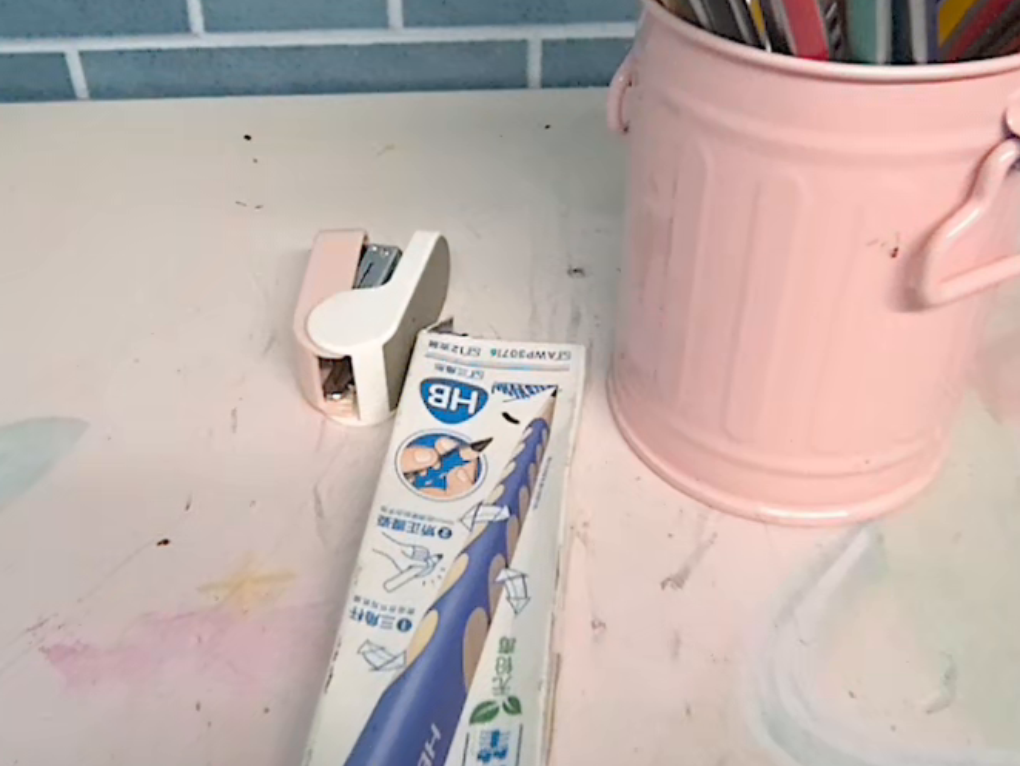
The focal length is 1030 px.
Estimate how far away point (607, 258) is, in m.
0.340
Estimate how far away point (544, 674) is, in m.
0.207
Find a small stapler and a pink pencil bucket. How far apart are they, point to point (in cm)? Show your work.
Small stapler: pixel (373, 290), depth ≈ 28.8 cm
Pink pencil bucket: pixel (826, 193), depth ≈ 19.9 cm
Difference in the image plane ≈ 9.4 cm
Depth difference = 28.8 − 19.9 = 8.9 cm
Straight-line distance = √(difference in the image plane² + depth difference²) = √(9.4² + 8.9²) = 12.9 cm
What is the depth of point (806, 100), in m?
0.190
